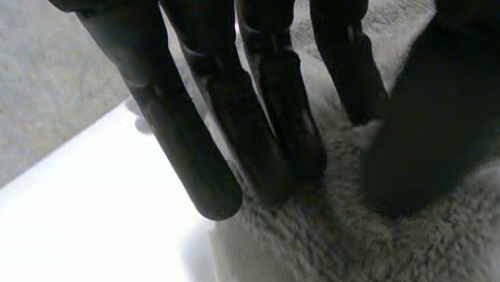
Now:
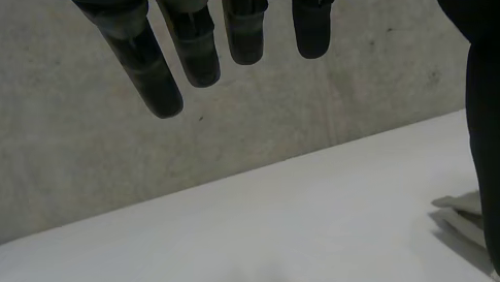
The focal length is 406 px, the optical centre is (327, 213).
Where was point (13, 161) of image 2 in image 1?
out of view
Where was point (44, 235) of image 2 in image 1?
out of view
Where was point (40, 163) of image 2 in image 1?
out of view
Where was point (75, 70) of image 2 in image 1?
out of view
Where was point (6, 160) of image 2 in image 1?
out of view
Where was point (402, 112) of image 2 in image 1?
out of view
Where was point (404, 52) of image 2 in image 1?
out of view
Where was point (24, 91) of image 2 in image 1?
out of view
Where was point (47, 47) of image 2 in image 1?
out of view
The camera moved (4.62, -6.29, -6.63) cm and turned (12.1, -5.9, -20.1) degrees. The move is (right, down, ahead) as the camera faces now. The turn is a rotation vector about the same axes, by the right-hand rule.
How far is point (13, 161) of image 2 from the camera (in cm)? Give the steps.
In image 1: out of view, so can't triangulate
Depth by eye ≈ 56.6 cm
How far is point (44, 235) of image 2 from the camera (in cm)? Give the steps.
In image 1: out of view, so can't triangulate
Depth by eye ≈ 58.4 cm
